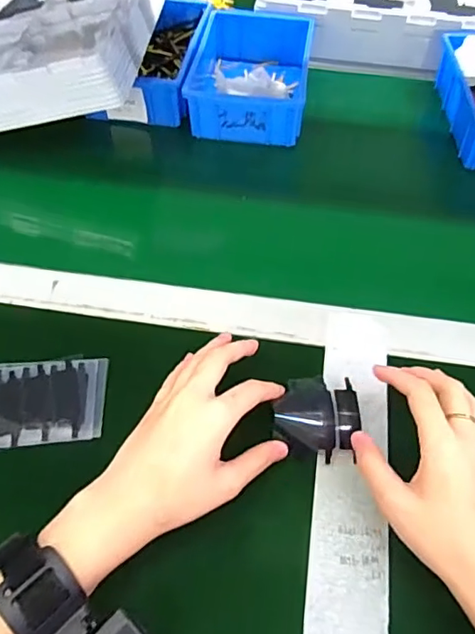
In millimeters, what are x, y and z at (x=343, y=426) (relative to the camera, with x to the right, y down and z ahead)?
(76, 78, 388)

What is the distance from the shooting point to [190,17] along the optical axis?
0.682m

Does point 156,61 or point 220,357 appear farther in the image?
point 156,61

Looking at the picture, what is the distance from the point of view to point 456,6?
680mm

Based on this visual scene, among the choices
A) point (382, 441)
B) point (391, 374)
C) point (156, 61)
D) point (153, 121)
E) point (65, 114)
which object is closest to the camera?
point (391, 374)

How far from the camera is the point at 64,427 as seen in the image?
1.311 ft

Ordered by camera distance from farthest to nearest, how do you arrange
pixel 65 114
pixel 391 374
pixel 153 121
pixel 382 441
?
pixel 153 121, pixel 65 114, pixel 382 441, pixel 391 374

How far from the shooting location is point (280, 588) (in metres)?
0.337

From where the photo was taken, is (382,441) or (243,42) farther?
(243,42)

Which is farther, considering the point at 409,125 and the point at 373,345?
the point at 409,125

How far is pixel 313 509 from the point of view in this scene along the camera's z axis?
369mm

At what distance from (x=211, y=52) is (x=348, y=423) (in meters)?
0.530

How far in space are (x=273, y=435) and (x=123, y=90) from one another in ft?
1.146

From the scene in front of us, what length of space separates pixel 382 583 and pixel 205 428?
0.148 metres

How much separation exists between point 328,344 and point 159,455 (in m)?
0.179

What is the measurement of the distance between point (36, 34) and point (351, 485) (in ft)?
1.700

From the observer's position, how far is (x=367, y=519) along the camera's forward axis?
0.367 metres

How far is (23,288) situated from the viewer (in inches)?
18.69

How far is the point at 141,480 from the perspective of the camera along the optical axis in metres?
0.316

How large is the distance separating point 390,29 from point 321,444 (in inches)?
21.80

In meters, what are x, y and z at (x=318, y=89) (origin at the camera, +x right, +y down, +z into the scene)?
(0.115, -0.322, 0.739)

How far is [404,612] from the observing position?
333mm

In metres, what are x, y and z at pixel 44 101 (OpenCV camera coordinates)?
(-0.176, -0.197, 0.487)
